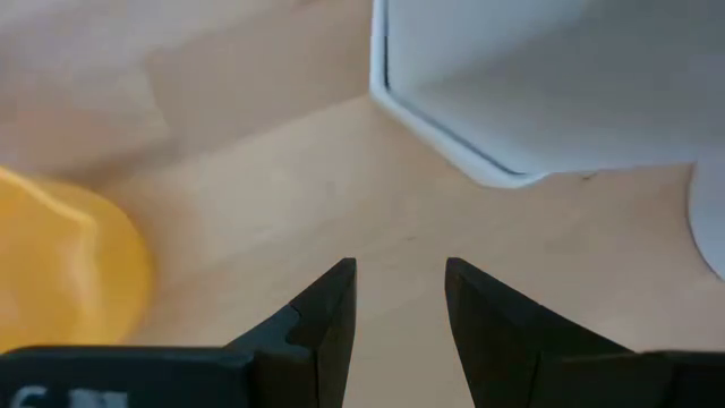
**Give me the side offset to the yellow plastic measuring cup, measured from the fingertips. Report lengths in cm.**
left by 13.1

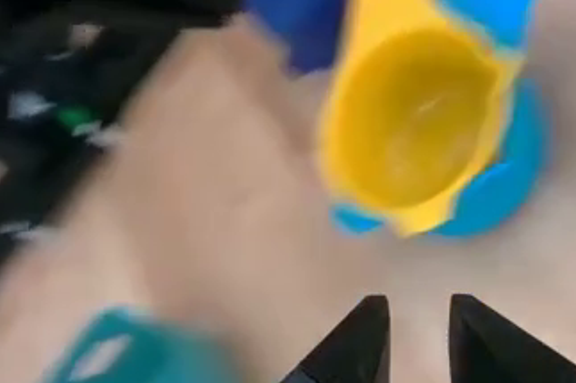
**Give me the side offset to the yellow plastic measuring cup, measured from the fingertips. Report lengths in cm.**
right by 1.5

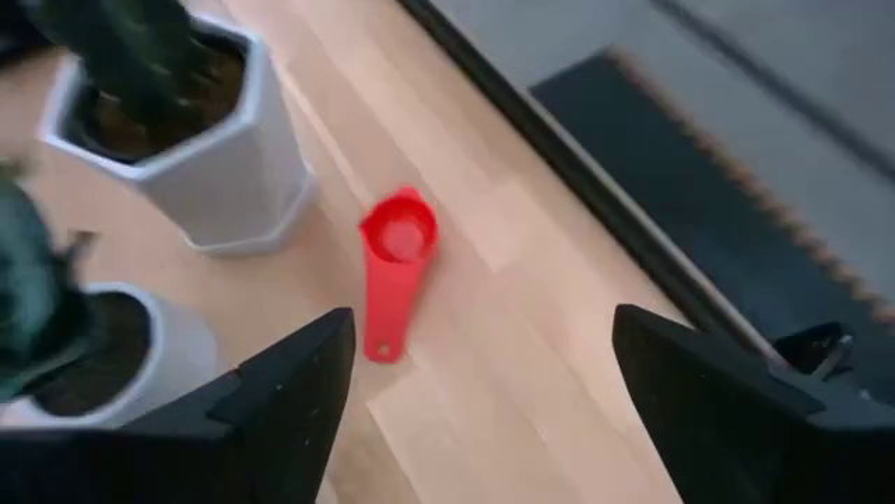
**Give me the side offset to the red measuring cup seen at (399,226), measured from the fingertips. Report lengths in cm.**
left by 4.7

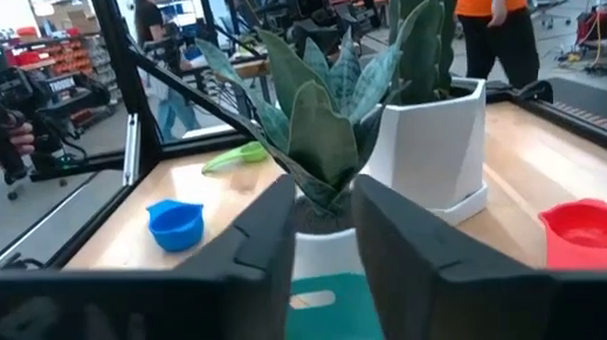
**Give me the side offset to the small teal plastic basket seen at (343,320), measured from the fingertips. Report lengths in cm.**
right by 2.8

